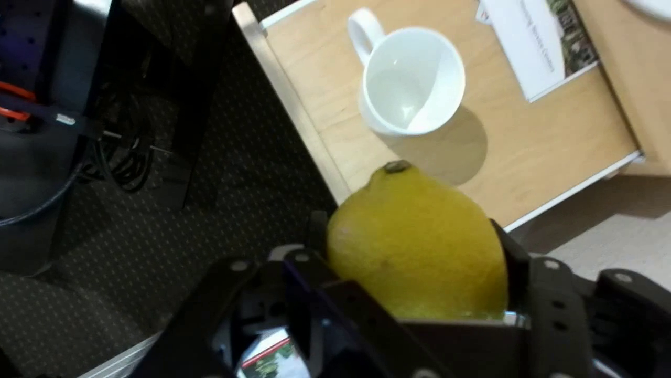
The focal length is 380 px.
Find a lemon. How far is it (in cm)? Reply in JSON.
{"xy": [419, 230], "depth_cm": 12.8}
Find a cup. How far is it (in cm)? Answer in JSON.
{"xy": [413, 79], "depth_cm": 42.4}
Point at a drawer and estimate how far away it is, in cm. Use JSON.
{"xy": [563, 149], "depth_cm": 45.2}
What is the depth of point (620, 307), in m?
0.111
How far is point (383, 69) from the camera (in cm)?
40.8
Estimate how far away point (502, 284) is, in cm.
12.8
